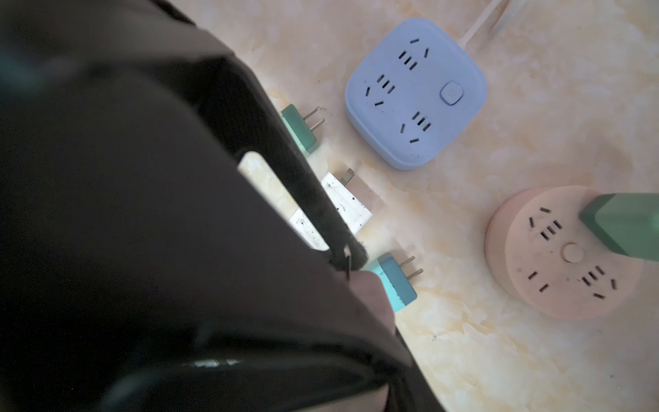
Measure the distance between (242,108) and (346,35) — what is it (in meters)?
0.217

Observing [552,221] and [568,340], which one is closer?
[552,221]

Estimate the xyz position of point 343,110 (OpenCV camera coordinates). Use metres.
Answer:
(0.016, -0.089, 0.228)

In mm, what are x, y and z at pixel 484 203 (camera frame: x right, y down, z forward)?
(147, -3, 216)

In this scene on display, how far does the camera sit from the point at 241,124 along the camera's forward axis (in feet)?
0.206

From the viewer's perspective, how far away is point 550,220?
18.4 centimetres

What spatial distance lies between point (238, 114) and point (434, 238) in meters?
0.210

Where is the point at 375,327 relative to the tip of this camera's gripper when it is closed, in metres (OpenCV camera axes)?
(0.011, -0.028, -0.048)

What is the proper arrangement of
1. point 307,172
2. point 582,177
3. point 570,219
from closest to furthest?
point 307,172 < point 570,219 < point 582,177

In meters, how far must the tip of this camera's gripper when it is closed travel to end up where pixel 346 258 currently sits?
0.034

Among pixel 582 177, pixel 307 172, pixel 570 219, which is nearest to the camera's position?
pixel 307 172

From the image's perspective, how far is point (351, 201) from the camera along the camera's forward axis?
19.8 centimetres

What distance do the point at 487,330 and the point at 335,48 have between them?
0.965 ft

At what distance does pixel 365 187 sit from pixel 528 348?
0.681 feet

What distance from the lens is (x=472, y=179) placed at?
216 millimetres

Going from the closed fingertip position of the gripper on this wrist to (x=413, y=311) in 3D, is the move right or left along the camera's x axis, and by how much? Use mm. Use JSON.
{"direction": "right", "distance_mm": 85}

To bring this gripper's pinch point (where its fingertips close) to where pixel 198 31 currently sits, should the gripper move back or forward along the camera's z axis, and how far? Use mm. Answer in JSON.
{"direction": "back", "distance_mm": 39}

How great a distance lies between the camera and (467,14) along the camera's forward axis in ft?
0.703

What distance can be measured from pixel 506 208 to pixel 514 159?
46 mm

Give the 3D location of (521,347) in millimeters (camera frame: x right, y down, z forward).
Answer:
(182, 123, 215)

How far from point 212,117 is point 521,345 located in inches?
11.78

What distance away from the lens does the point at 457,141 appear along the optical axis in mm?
217

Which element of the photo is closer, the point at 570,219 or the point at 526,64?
the point at 570,219

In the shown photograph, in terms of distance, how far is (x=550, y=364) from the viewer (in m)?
0.213

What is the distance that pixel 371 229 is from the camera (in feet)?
0.746

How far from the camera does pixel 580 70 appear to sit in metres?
0.205

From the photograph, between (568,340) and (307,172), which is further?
(568,340)
